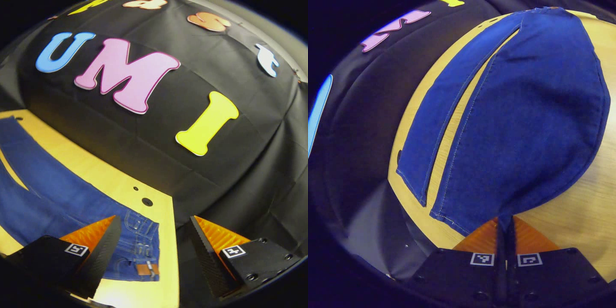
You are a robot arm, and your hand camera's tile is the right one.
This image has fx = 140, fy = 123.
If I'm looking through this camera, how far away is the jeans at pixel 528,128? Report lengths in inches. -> 5.6 in.
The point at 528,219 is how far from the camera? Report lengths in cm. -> 12.8 cm or so.
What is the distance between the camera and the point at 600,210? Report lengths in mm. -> I'd say 71 mm.
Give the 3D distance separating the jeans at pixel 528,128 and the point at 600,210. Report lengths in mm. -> Looks like 136 mm.
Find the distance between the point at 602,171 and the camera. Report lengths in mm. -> Depth: 78 mm.
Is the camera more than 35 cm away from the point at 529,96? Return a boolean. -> false
